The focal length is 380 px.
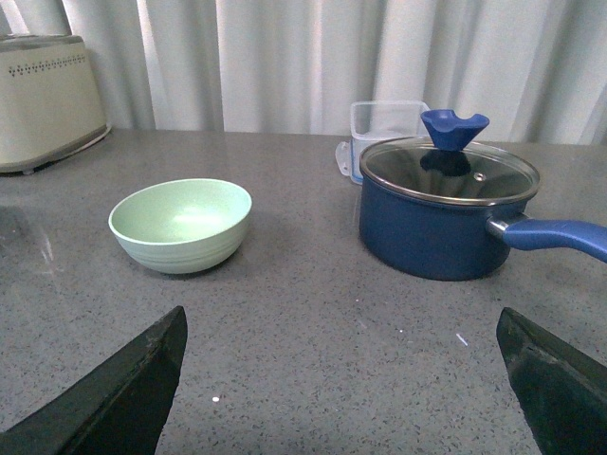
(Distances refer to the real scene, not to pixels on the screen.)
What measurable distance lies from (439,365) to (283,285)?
15.2 cm

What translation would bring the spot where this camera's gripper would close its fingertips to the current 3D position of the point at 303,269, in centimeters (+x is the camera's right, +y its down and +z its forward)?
(-0.8, 1.5, 28.0)

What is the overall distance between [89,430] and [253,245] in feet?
1.180

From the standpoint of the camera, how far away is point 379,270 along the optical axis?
1.244 feet

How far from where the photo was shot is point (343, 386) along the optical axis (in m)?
0.263

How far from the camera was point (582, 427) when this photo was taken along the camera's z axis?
0.241ft

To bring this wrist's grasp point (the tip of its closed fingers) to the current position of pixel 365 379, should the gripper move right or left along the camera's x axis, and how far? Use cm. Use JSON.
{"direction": "right", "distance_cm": 3.6}

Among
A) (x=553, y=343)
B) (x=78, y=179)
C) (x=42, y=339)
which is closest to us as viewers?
(x=553, y=343)

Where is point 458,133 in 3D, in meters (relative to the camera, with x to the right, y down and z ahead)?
(0.141, -0.090, 0.343)

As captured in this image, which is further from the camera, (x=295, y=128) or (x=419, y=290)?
(x=295, y=128)

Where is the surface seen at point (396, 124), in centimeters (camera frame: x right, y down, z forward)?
(18.2, -21.1, 74.0)

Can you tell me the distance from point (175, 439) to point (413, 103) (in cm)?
66.9

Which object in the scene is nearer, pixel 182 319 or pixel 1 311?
pixel 182 319

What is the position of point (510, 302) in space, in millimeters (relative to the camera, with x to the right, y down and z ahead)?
(186, 64, 338)

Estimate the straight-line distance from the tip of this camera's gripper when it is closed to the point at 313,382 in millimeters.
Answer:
186

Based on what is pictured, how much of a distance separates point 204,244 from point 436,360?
211 mm

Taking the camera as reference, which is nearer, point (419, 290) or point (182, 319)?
point (182, 319)

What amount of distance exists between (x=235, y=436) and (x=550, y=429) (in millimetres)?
198

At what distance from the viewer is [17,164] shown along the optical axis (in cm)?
58.3

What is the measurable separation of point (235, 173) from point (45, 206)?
266 millimetres

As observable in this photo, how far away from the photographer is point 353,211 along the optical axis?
48.9 cm

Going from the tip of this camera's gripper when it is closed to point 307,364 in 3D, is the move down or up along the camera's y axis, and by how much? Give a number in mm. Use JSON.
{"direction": "down", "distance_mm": 76}

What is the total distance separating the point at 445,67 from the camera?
69.9 cm

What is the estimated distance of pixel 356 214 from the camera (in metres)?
0.481

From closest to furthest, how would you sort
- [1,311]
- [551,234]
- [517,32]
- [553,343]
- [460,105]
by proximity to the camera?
1. [553,343]
2. [551,234]
3. [1,311]
4. [517,32]
5. [460,105]

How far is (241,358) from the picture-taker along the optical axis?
28.4cm

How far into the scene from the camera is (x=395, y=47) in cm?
66.8
